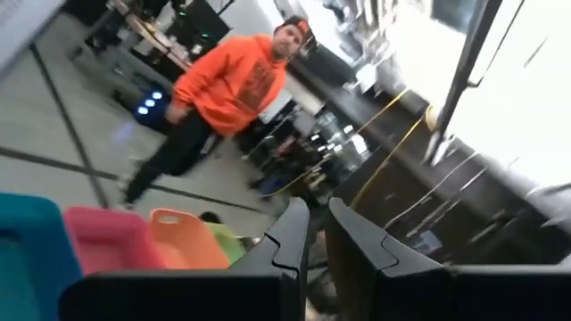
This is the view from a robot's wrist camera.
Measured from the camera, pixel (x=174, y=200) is 2.65 m away.
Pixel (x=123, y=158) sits 2.49 m from the camera.
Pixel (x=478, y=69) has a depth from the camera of 2.91 m.
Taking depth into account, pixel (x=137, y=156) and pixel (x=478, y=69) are 3.48 m apart.
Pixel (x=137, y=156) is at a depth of 2.72 m.
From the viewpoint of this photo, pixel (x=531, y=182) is 3.67 m away.
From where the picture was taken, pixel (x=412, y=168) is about 4.33 m away.
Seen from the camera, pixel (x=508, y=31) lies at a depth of 2.47 m.
